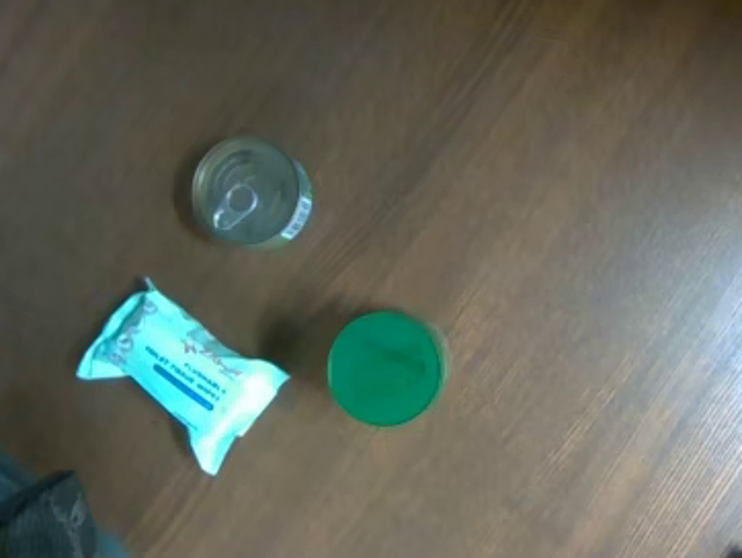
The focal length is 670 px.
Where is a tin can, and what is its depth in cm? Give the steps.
Location: (253, 189)
Opposite edges: (197, 167), (305, 221)
Apparent size = sqrt((305 - 197)^2 + (221 - 167)^2) = 121 px
True size: about 8.1 cm
Depth = focal length * true size / apparent size = 670 * 8.1 / 121 = 44.9 cm
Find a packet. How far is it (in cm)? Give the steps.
Location: (216, 386)
Opposite edges: (108, 320), (249, 426)
Apparent size = sqrt((249 - 108)^2 + (426 - 320)^2) = 176 px
True size: about 12.5 cm
Depth = focal length * true size / apparent size = 670 * 12.5 / 176 = 47.6 cm
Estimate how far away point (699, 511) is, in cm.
43.8
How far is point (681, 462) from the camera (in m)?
0.441
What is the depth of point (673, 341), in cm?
44.7
